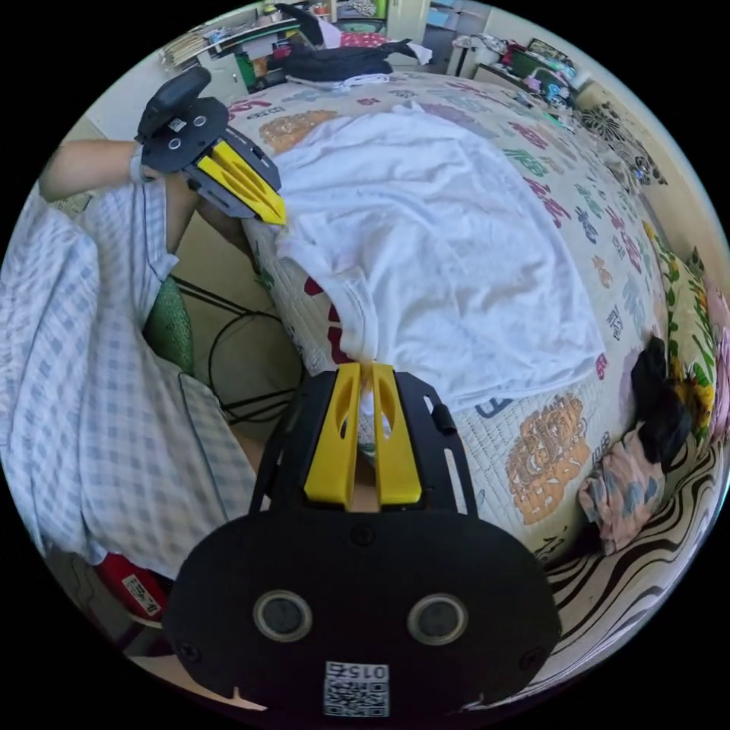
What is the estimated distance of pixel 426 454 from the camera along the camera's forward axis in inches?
2.75

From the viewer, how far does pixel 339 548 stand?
0.04 metres

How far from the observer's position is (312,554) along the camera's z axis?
0.132 feet

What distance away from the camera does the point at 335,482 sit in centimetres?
6.3

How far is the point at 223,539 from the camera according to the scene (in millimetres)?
40

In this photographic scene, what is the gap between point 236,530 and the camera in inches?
1.68

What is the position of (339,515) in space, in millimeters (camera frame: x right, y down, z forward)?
(-6, 37, 49)

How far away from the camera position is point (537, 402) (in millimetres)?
185

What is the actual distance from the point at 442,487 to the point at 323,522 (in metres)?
0.04

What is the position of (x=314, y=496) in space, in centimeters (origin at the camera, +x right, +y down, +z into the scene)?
(-1.5, 3.9, 5.9)

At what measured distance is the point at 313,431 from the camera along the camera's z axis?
7.8 centimetres

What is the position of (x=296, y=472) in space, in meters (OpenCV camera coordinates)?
(-0.022, 0.033, 0.065)

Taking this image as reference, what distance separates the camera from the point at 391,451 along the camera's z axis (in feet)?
0.24
